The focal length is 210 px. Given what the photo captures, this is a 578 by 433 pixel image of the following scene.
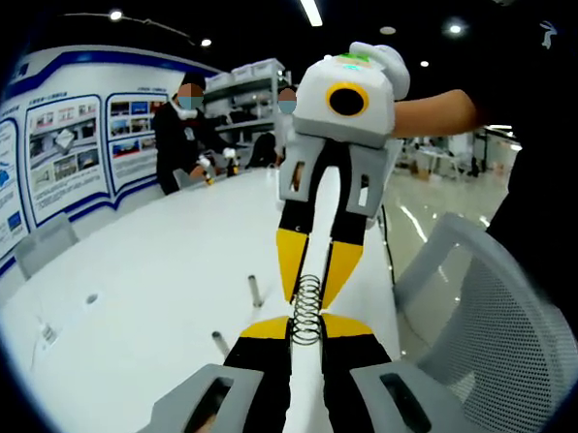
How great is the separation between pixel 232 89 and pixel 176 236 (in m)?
2.416

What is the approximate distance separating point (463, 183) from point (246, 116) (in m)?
5.058

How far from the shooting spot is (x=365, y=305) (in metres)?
0.289

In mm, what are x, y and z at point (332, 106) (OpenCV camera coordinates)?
(28, -73, 119)

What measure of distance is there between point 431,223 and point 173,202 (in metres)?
2.689

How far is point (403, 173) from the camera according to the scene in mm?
4706

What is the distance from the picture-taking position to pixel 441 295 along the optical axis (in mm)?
223

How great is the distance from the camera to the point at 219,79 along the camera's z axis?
2.124m

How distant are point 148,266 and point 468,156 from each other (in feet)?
20.758

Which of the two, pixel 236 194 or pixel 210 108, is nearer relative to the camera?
pixel 236 194

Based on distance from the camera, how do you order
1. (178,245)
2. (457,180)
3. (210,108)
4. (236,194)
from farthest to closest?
(457,180), (210,108), (236,194), (178,245)

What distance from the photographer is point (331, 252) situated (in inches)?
5.10

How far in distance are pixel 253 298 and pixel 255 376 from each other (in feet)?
0.870

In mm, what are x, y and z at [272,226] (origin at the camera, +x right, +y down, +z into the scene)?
(-50, 29, 605)

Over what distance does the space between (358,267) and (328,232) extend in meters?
0.169

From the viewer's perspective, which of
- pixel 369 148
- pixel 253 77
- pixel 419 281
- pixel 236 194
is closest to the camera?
pixel 369 148

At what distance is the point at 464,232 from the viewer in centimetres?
20.2

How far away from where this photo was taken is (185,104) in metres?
1.158

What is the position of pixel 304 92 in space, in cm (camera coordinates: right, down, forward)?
(0.9, -8.4, 12.0)

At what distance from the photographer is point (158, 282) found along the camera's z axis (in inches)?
14.32

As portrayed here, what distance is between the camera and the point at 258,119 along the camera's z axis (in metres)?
2.037

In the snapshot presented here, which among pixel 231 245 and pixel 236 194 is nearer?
pixel 231 245

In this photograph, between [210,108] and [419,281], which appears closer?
[419,281]
